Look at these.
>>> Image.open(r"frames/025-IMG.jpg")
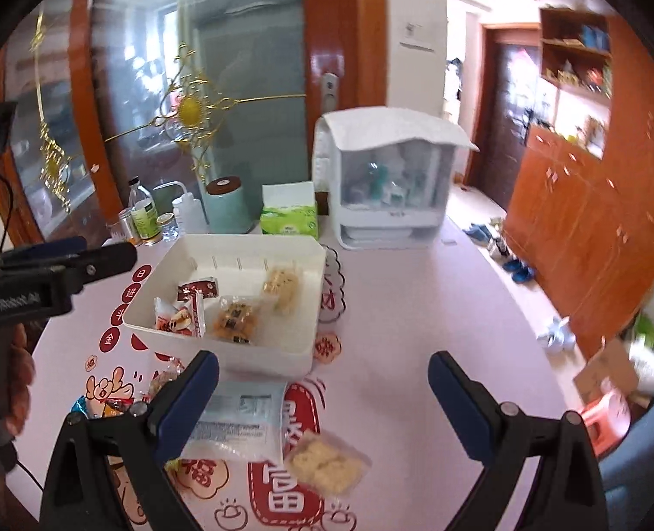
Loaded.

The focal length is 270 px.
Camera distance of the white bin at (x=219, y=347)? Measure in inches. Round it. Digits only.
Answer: 12
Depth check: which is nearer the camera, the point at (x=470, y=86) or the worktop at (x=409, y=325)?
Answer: worktop at (x=409, y=325)
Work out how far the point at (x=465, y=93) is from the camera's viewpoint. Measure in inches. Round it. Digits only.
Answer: 90
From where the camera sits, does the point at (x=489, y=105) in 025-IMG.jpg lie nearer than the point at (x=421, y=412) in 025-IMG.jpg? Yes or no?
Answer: no
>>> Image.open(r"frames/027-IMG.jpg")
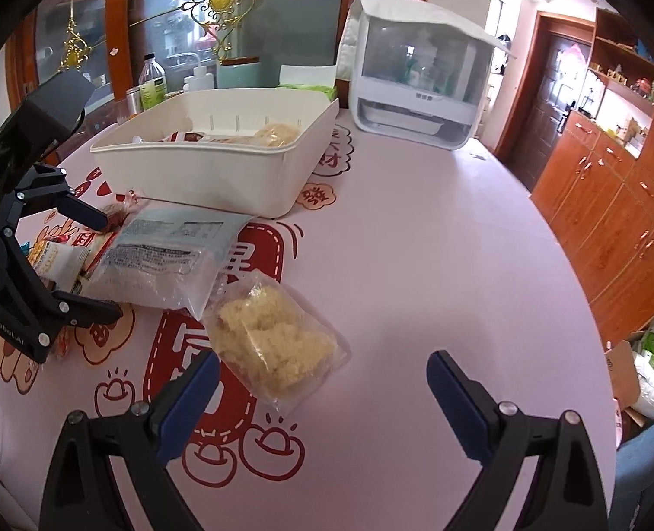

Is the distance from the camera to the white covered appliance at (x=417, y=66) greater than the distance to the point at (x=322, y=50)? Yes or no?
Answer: no
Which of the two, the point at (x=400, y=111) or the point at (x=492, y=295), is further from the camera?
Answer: point at (x=400, y=111)
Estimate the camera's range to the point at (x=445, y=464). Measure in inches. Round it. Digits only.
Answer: 5
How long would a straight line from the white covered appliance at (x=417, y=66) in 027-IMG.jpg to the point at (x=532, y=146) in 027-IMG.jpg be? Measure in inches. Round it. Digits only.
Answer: 109
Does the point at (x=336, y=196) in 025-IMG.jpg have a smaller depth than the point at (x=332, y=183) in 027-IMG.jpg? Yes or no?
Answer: no
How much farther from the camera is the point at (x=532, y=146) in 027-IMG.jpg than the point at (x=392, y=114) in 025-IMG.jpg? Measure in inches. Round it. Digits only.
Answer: 61
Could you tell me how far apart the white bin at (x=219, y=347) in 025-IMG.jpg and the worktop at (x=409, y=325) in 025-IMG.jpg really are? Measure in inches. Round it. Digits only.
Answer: 12
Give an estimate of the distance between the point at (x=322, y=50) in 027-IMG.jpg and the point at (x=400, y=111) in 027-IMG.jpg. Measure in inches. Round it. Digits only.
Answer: 12
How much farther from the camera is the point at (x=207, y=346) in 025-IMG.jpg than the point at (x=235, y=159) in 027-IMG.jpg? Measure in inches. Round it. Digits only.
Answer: 4
